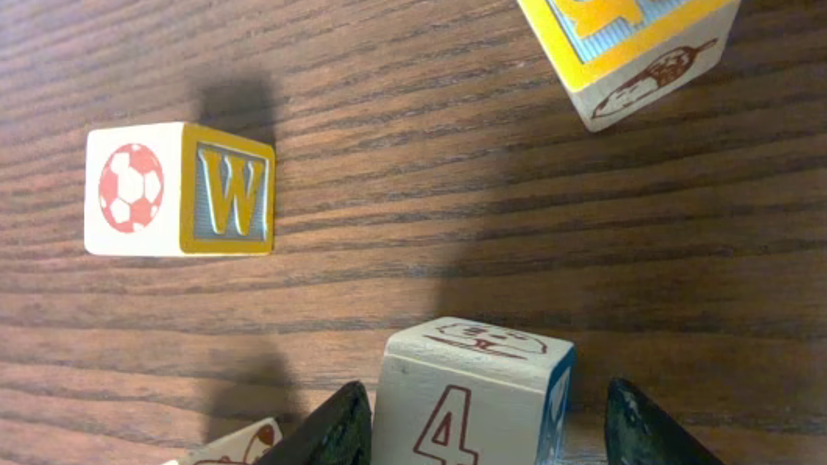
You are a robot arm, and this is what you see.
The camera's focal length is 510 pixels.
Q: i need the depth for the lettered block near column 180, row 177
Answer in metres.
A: ~0.109 m
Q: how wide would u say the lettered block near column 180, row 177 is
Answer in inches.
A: ~1.1 in
